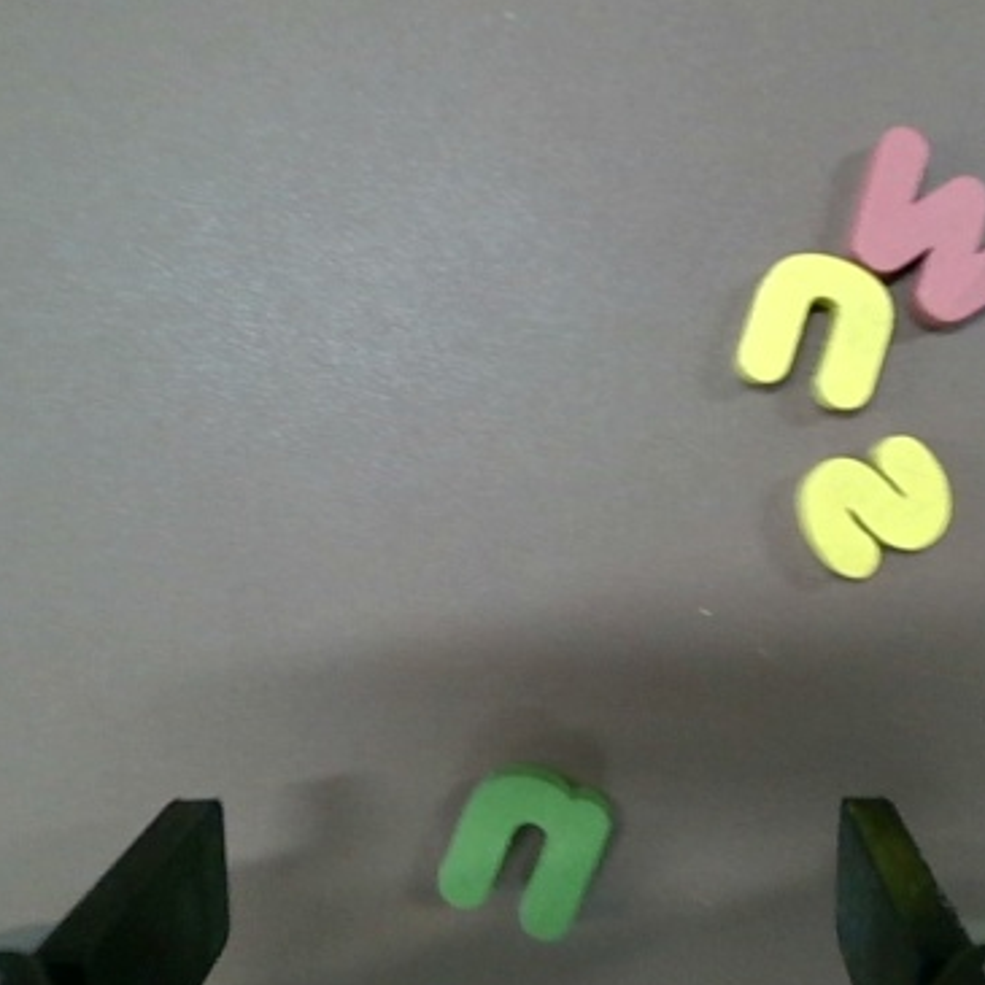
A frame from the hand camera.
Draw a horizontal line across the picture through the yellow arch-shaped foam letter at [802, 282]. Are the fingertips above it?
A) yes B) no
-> B) no
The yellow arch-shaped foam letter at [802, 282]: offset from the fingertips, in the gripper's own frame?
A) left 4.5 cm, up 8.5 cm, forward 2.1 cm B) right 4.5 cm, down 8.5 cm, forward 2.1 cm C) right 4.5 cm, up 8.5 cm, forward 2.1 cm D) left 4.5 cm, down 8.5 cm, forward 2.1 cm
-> C) right 4.5 cm, up 8.5 cm, forward 2.1 cm
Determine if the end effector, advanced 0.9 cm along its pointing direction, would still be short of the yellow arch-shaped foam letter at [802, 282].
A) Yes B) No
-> A) Yes
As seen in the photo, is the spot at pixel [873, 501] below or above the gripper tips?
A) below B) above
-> B) above
